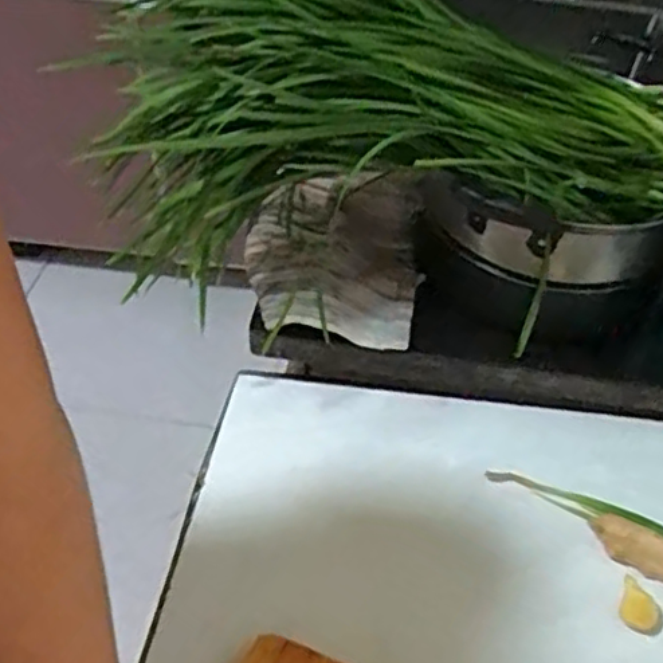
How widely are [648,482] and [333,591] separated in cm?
27.4

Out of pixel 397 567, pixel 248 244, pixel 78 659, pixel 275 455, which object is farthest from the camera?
pixel 248 244

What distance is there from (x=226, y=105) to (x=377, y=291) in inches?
8.68

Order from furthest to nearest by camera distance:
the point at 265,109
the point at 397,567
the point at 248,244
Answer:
the point at 248,244, the point at 397,567, the point at 265,109

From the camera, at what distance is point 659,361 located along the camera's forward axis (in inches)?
25.17

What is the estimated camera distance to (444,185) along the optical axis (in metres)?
0.562

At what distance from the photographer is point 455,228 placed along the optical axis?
0.635 m

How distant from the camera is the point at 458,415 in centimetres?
69.6

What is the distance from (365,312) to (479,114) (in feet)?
0.630

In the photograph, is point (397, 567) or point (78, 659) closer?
point (78, 659)

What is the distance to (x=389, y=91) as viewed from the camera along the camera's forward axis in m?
0.555

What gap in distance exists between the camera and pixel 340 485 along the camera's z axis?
66.0 centimetres

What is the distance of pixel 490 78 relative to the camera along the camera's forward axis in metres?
0.606

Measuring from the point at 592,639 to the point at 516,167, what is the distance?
33.9 centimetres

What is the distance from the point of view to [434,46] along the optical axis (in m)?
0.588

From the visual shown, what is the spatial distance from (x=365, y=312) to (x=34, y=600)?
0.371 m

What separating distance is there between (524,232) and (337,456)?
9.65 inches

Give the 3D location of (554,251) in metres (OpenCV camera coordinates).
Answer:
(0.172, -0.061, 0.601)

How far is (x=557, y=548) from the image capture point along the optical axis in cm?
60.0

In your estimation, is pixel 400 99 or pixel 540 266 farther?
pixel 540 266

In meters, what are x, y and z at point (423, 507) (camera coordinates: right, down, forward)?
(0.075, 0.143, 0.641)

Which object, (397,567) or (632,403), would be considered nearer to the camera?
(397,567)

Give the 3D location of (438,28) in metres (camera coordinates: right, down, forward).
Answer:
(0.081, -0.230, 0.599)
